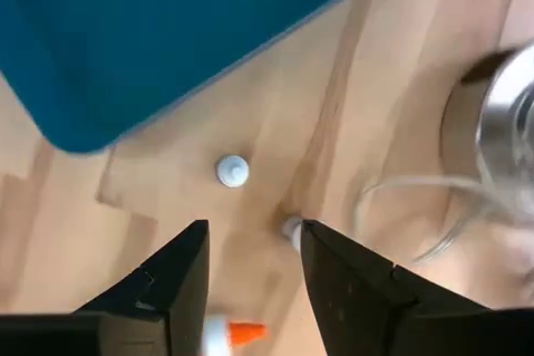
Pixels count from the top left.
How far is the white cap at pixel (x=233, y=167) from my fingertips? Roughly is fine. 11 centimeters
